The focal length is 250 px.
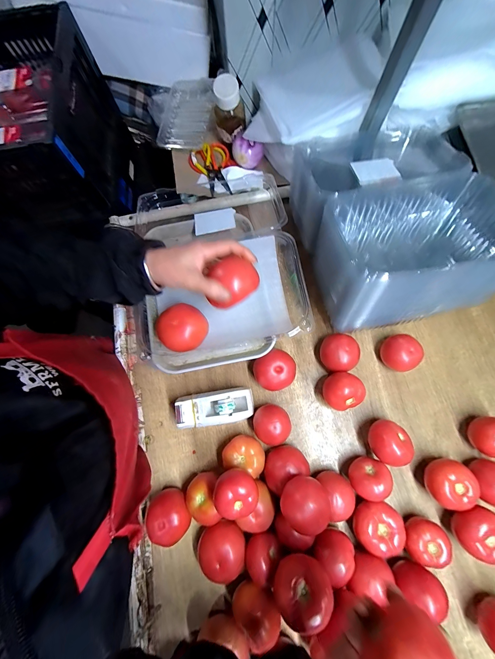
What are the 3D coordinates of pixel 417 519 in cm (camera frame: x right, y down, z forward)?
(29.2, 32.8, 43.2)

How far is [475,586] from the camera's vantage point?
0.423 meters

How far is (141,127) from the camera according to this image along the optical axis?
804mm

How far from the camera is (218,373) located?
0.523m

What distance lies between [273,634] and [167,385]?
420 mm

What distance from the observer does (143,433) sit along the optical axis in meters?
0.505

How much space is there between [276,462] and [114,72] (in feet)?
3.580

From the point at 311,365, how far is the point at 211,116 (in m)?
0.670

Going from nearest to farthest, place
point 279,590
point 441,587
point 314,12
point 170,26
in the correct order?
point 279,590 < point 441,587 < point 314,12 < point 170,26

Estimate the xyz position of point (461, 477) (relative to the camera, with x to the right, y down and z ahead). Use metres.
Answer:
(0.358, 0.248, 0.420)

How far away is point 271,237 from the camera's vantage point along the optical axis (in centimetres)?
40.4

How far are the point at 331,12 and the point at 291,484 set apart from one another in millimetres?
902

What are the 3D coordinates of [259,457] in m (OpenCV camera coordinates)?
(0.021, 0.223, 0.438)

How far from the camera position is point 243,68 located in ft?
1.863

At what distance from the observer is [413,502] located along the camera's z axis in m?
0.459

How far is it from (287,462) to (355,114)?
702mm

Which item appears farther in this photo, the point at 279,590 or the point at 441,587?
the point at 441,587

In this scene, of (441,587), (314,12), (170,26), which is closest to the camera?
(441,587)

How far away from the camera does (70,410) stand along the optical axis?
0.760 feet

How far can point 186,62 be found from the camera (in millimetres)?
720

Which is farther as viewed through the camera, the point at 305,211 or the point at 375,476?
the point at 305,211

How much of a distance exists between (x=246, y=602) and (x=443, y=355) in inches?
22.35

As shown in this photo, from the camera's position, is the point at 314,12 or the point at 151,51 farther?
the point at 151,51
